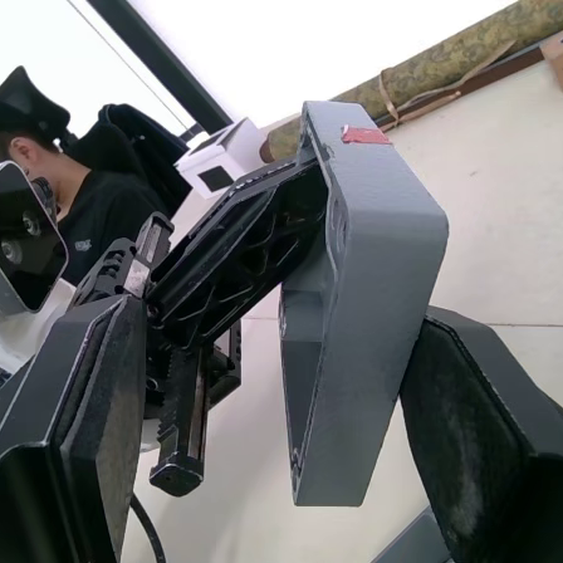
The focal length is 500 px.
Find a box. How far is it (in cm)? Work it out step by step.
Position in the image: (214, 163)
Edge pixels: (188, 182), (262, 134)
Apparent size = sqrt((262 - 188)^2 + (182 - 134)^2) = 88 px
True size ≈ 13.0 cm
Distance from the camera = focal length * true size / apparent size = 500 * 13.0 / 88 = 73.9 cm
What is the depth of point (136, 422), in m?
0.086
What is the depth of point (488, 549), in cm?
6.6
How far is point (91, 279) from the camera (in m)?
0.175
